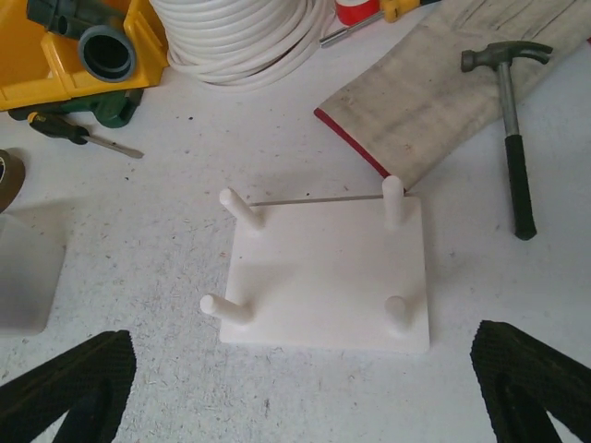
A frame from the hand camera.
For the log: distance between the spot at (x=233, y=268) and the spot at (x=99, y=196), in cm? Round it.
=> ~21 cm
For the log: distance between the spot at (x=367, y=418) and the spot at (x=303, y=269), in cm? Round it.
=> ~12 cm
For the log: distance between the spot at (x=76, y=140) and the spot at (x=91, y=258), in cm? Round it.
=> ~17 cm
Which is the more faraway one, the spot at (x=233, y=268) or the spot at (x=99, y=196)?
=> the spot at (x=99, y=196)
